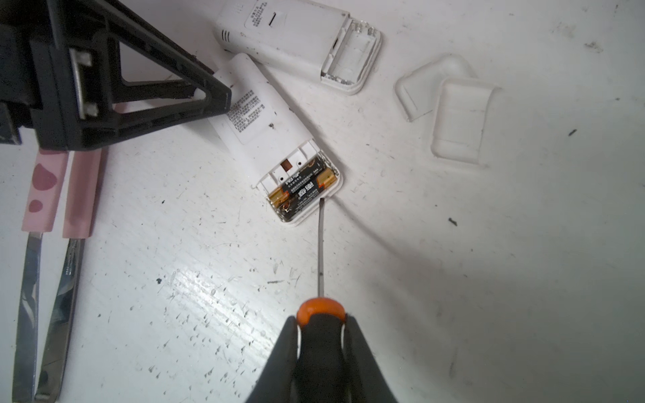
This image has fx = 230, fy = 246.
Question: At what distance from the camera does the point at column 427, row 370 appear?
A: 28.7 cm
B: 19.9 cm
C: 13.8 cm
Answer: C: 13.8 cm

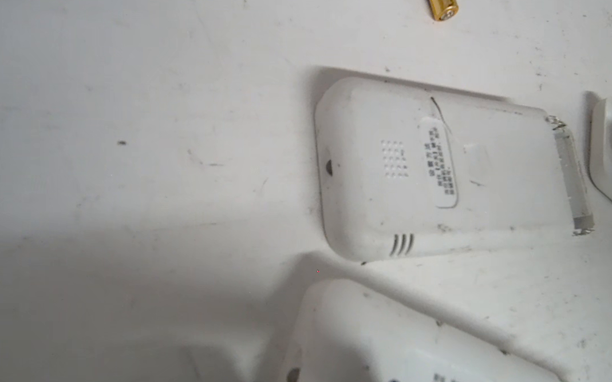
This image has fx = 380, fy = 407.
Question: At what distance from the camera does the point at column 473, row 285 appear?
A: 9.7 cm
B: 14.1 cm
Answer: B: 14.1 cm

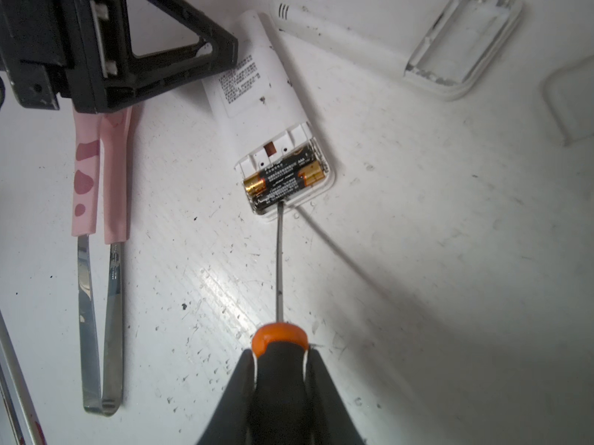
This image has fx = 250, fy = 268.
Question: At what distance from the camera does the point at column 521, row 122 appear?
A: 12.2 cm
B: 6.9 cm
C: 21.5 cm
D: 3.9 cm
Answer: A: 12.2 cm

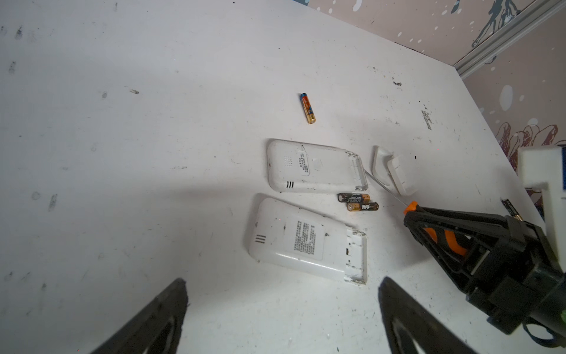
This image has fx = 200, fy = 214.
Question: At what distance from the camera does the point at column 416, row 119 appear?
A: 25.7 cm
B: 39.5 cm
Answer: B: 39.5 cm

